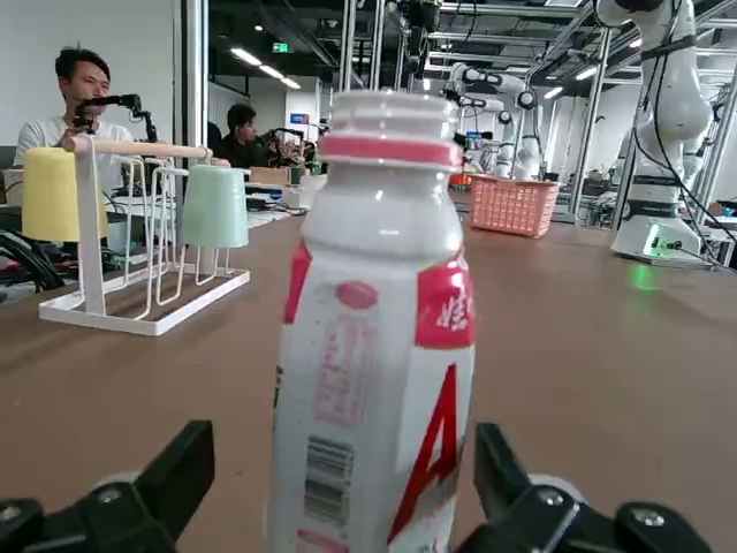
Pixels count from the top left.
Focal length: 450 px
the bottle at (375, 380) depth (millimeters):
115
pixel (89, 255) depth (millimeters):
421
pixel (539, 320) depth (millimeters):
584
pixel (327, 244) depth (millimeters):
118
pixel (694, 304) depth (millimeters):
732
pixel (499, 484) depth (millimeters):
119
